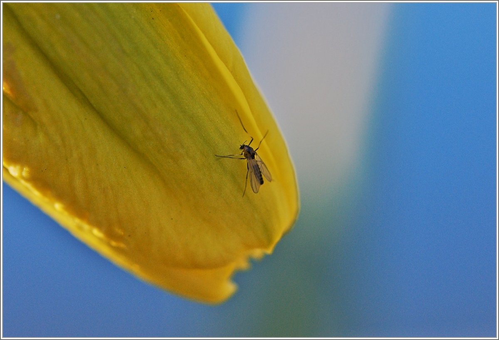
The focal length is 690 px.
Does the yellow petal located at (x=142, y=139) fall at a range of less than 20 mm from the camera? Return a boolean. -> False
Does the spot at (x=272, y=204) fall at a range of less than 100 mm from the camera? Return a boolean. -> True
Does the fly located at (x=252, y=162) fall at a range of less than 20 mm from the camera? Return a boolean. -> False
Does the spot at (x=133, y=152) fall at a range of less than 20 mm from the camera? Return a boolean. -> False
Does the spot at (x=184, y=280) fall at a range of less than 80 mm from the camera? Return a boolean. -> True
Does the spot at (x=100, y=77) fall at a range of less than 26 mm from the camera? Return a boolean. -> False
